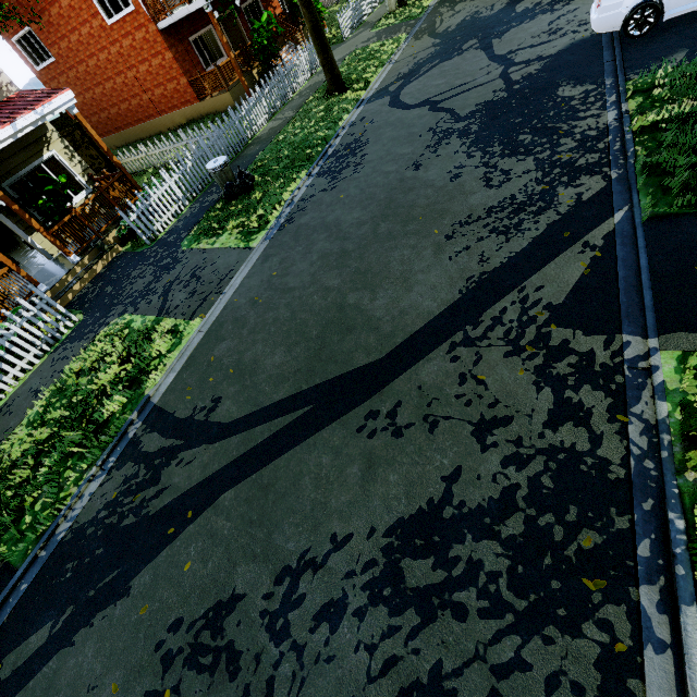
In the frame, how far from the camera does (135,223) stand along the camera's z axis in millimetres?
10555

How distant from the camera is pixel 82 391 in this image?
6.57 metres

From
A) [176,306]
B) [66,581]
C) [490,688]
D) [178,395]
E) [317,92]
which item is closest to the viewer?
[490,688]

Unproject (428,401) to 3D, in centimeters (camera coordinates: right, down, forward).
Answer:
(98, 65, 427)

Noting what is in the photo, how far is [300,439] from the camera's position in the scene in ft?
15.0

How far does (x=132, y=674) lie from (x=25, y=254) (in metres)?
14.7

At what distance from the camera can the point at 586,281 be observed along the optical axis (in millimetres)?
4555

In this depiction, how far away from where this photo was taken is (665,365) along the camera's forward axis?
11.9ft

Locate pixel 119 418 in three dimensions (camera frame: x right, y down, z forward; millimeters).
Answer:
(-4019, 1231, 6109)

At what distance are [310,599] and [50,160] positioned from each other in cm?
1448

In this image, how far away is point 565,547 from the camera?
3.00 meters

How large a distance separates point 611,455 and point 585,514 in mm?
636

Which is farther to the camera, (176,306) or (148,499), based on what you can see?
(176,306)

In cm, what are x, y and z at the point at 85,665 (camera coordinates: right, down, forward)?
(-284, 342, 376)

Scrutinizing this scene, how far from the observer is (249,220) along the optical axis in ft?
30.0

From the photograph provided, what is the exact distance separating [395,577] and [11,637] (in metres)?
4.89

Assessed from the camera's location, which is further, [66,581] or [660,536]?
[66,581]

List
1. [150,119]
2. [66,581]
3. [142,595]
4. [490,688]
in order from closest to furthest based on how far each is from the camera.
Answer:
[490,688] < [142,595] < [66,581] < [150,119]

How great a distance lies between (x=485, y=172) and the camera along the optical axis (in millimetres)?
6844

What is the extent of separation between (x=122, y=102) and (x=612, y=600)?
26432mm

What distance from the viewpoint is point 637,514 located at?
2.98m

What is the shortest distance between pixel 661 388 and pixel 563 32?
11469 mm

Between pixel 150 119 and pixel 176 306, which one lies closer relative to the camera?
pixel 176 306
